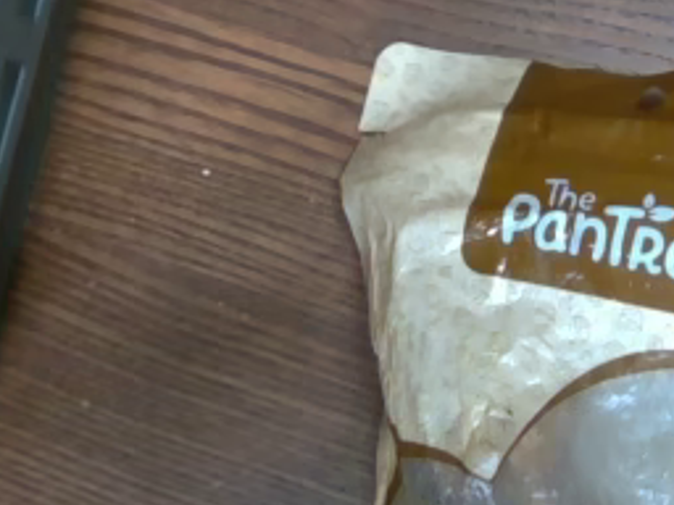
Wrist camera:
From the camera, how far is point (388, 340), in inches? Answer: The camera is 8.4 inches from point (388, 340).
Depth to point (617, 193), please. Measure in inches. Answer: Its depth is about 7.8 inches.
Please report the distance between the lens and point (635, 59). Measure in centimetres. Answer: Maybe 24.0 centimetres.
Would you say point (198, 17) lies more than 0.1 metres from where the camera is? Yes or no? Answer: Yes.
